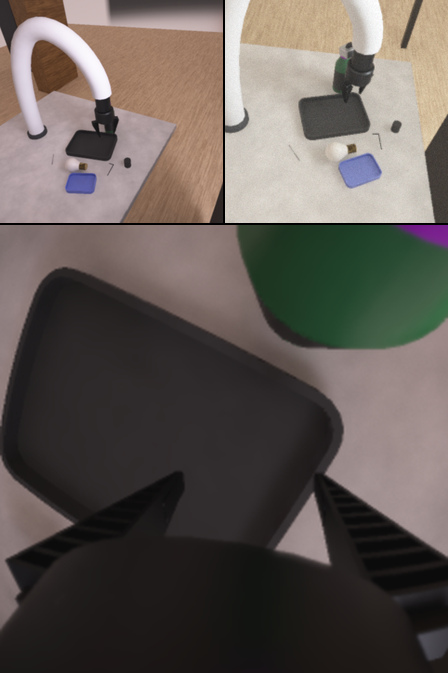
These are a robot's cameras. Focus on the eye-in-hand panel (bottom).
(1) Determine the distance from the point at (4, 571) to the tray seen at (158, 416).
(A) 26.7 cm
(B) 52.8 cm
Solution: A
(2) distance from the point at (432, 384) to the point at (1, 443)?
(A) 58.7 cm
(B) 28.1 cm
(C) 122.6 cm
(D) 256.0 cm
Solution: B
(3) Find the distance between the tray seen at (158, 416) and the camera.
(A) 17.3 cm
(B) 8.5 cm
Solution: A
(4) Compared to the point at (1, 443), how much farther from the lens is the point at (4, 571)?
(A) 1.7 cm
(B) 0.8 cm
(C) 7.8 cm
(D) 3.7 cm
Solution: C
